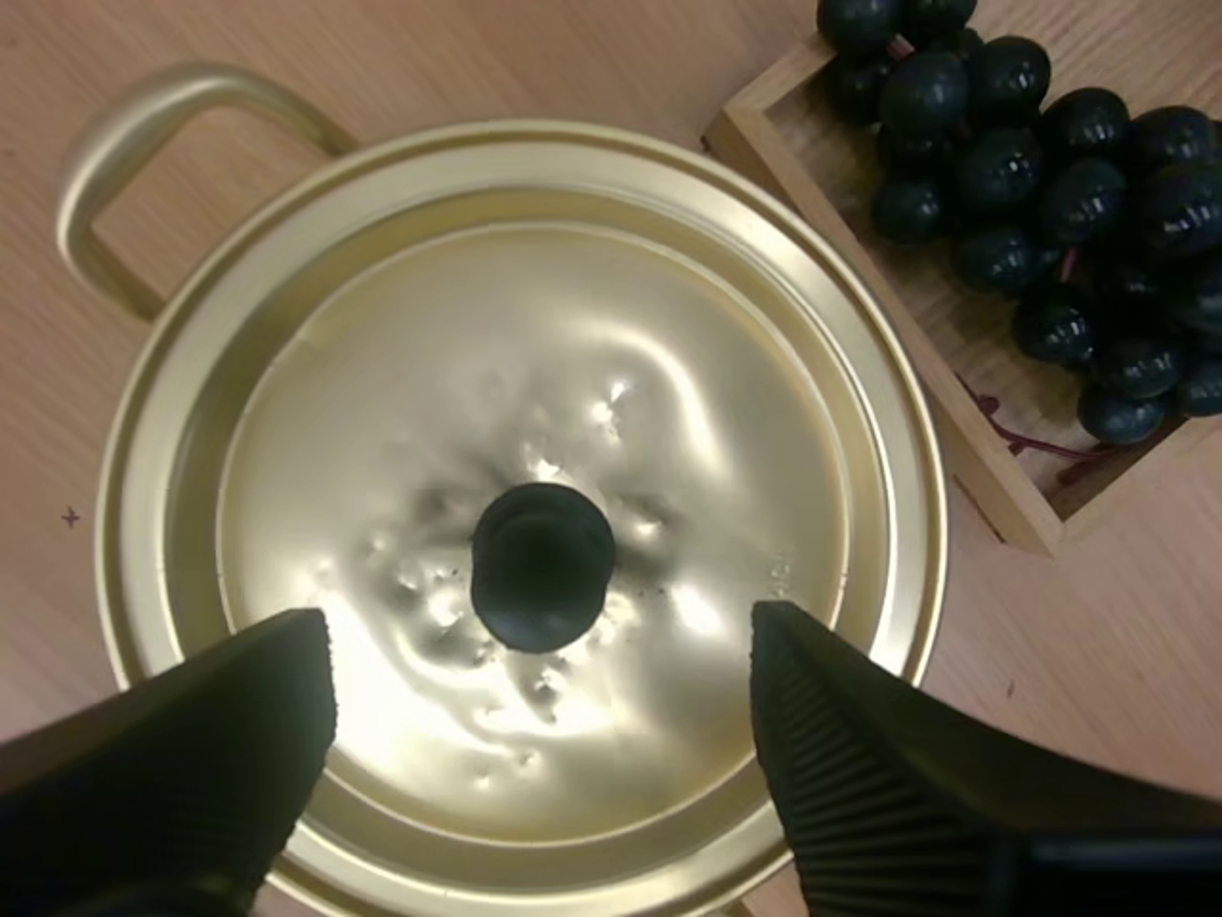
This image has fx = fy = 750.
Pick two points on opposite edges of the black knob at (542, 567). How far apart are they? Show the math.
Real size ≈ 3.2 cm
Edges: (539, 654), (546, 482)
Size in the image = √((546 − 539)² + (654 − 482)²) = 172 px
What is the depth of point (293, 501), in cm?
15.3
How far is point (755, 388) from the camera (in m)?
0.157
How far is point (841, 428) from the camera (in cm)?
16.0
